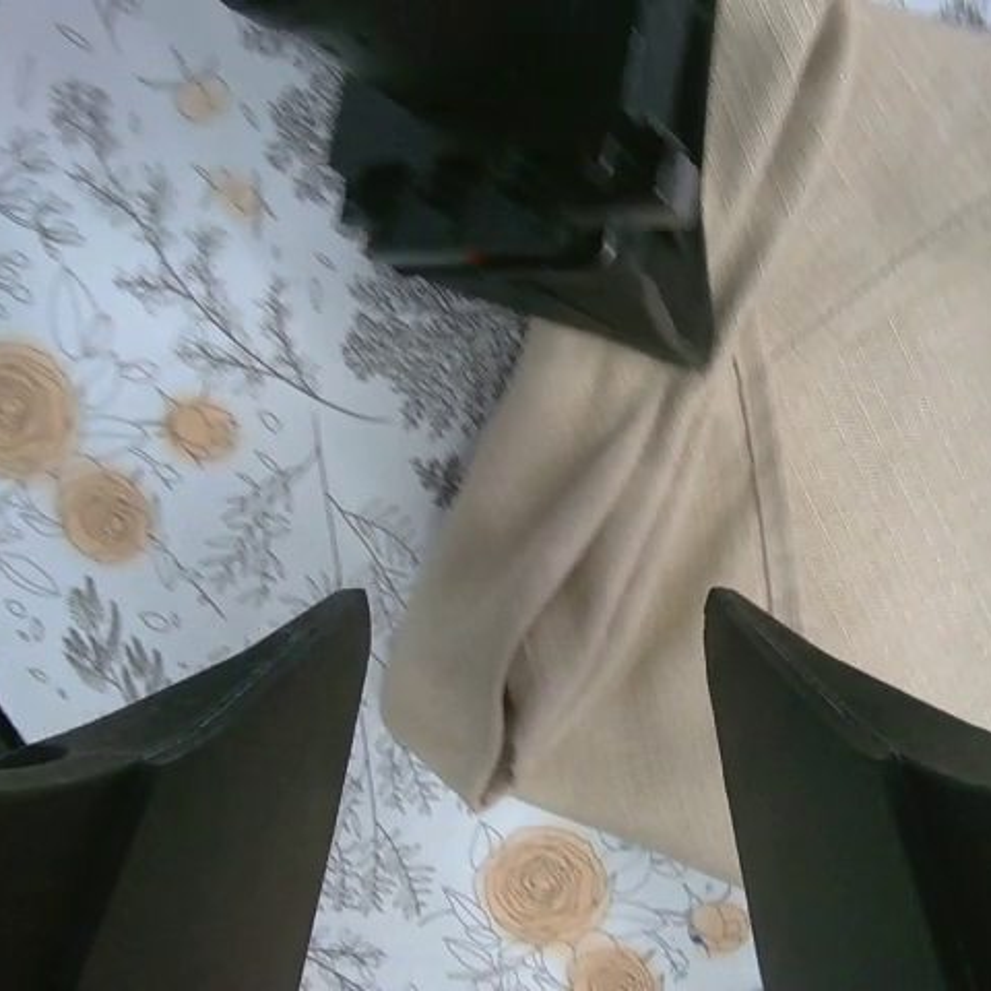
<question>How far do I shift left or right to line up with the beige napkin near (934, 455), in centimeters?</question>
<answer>right: 11.7</answer>
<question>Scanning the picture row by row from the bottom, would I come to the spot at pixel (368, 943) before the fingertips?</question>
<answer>yes</answer>
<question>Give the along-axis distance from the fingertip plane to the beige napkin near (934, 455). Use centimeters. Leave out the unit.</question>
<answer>8.3</answer>
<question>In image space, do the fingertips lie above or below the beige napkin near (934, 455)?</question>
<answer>below</answer>
